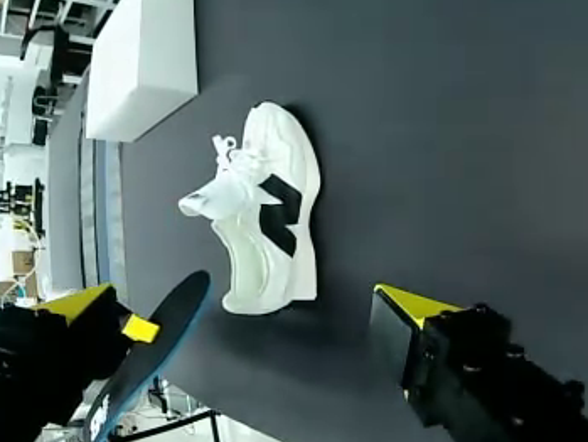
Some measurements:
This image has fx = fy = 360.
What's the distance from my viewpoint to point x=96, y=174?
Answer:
Roughly 1.23 m.
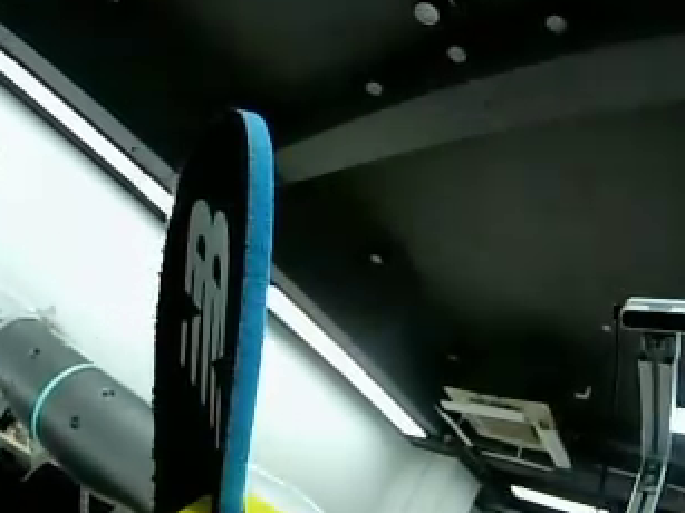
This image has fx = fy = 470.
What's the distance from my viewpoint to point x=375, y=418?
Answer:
Roughly 4.45 m.
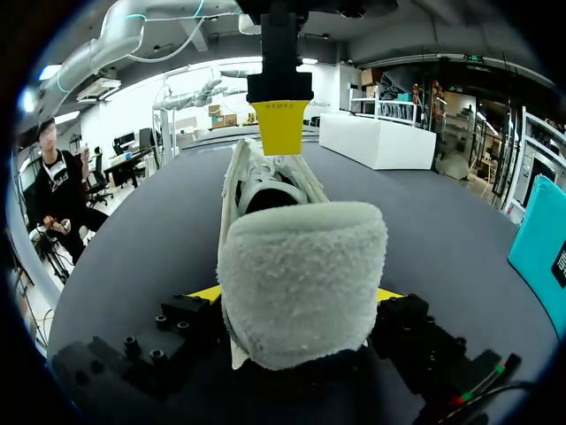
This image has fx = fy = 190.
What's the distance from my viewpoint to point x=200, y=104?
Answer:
Roughly 1.29 m.
